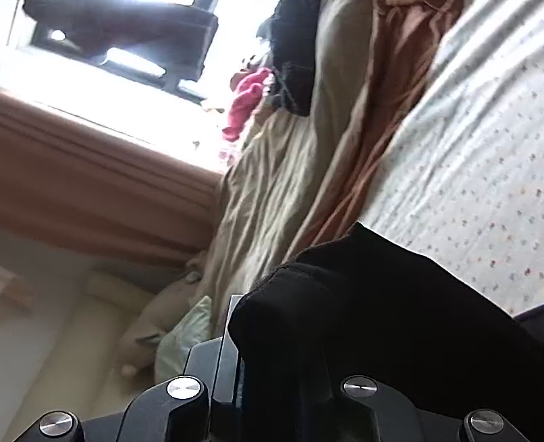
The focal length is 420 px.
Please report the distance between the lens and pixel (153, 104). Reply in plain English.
The photo places pixel (153, 104) at a depth of 2.29 meters.
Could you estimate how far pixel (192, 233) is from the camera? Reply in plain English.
Pixel (192, 233) has a depth from the camera of 1.76 meters.
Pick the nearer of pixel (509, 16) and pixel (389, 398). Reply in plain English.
Checking pixel (509, 16) against pixel (389, 398), the one with less depth is pixel (389, 398).
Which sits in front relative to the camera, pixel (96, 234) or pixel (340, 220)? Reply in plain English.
Comparing how far pixel (96, 234) and pixel (340, 220) are from the camera, the nearer is pixel (340, 220).
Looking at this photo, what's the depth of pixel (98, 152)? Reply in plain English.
From the look of it, pixel (98, 152) is 1.56 meters from the camera.
